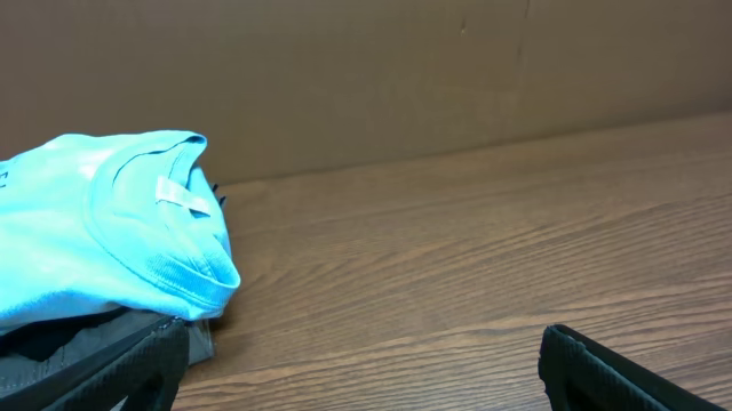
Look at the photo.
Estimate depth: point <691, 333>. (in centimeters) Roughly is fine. 29
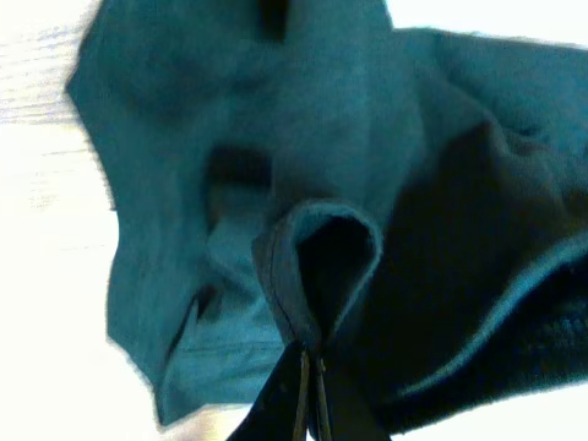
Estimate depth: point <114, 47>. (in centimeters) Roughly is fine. 20
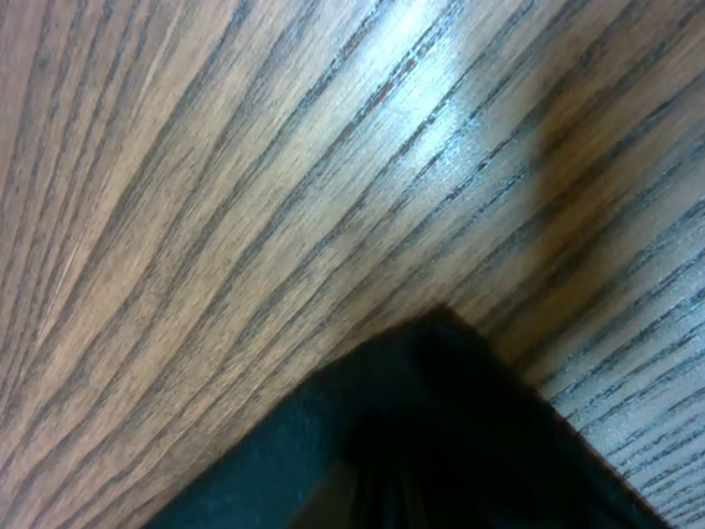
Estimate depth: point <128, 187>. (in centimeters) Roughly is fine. 10
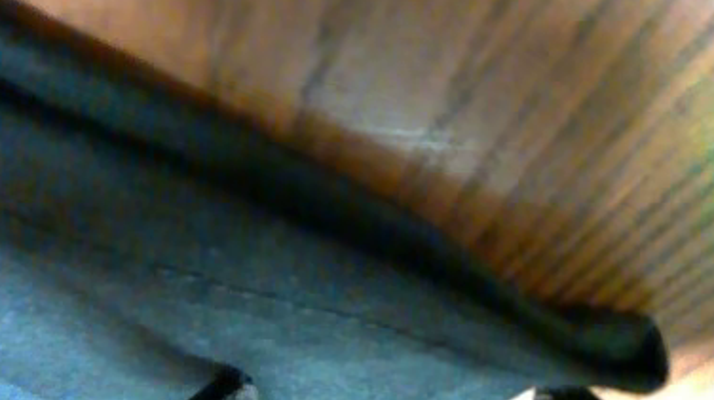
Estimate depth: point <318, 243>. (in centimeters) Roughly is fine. 7
